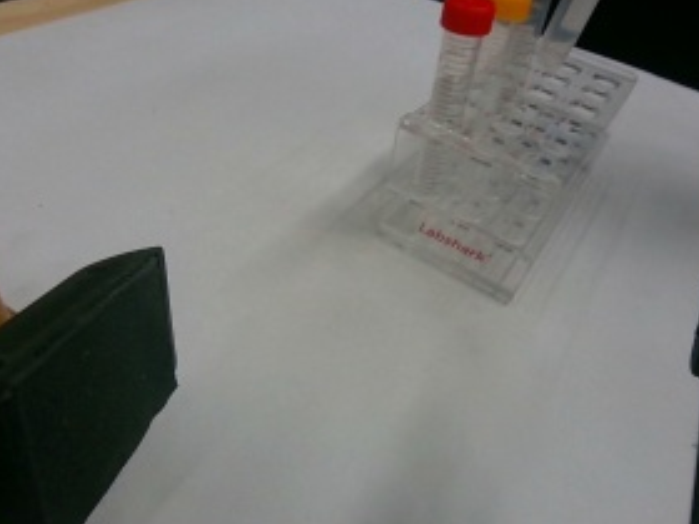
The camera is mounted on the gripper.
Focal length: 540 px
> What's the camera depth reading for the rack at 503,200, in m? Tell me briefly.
Looks like 0.242 m.
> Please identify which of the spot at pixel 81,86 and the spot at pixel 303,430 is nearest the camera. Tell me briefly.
Going with the spot at pixel 303,430.
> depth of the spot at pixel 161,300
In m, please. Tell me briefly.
About 0.083 m from the camera.
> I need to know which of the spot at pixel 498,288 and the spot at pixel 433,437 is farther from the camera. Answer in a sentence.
The farther one is the spot at pixel 498,288.
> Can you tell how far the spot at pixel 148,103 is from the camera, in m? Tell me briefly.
Maybe 0.363 m.
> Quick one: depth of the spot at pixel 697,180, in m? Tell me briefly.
Estimated at 0.375 m.
